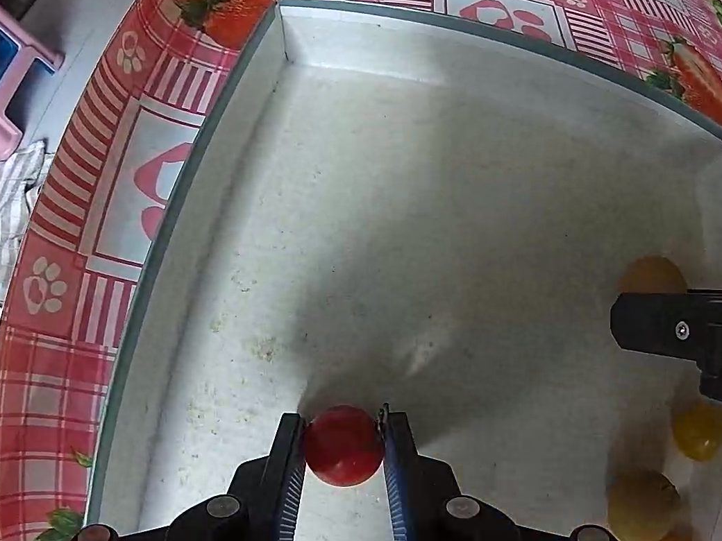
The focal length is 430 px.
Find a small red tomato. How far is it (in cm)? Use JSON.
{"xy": [342, 455], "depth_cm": 10.9}
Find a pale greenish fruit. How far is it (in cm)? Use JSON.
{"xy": [641, 505], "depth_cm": 10.1}
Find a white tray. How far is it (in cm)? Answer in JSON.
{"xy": [480, 28], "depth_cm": 12.9}
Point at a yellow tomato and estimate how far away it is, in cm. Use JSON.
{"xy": [701, 431], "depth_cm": 11.1}
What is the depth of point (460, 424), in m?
0.129
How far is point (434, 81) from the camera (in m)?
0.159
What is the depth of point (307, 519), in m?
0.124
